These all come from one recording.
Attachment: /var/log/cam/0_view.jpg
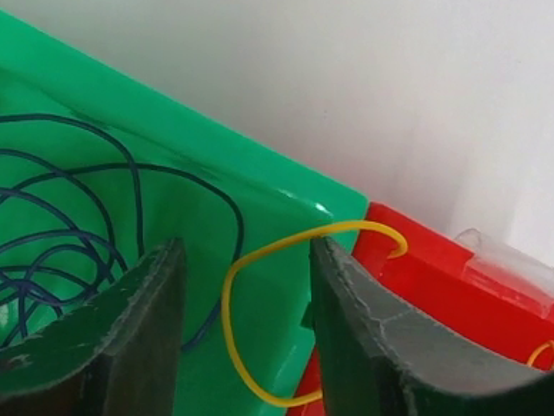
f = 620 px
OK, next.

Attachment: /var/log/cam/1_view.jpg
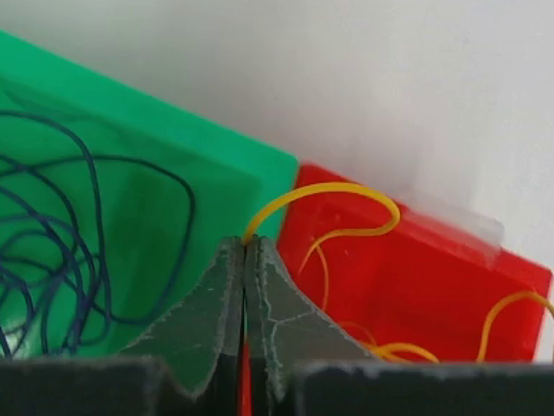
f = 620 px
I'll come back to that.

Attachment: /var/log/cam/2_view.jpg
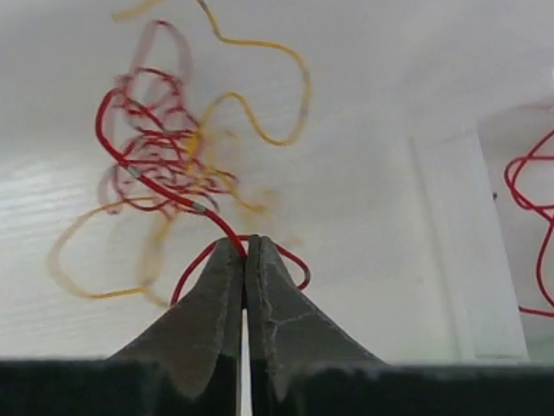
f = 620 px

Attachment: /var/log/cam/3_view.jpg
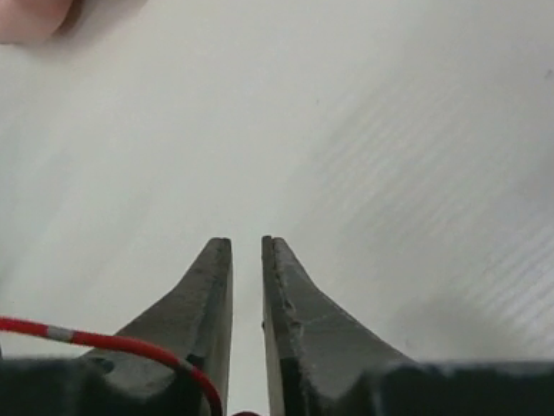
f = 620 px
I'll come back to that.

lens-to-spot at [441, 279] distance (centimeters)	18
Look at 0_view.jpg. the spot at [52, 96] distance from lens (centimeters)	13
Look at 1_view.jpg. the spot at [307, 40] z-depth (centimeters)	27
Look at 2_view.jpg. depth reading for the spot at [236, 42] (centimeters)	30
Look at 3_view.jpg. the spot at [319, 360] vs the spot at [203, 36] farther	spot at [203, 36]
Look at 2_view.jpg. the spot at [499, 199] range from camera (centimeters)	30
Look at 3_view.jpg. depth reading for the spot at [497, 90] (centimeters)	19
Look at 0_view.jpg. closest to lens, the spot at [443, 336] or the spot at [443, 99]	spot at [443, 336]
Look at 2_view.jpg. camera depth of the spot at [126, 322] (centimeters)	29
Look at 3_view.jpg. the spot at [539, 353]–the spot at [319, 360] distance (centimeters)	11
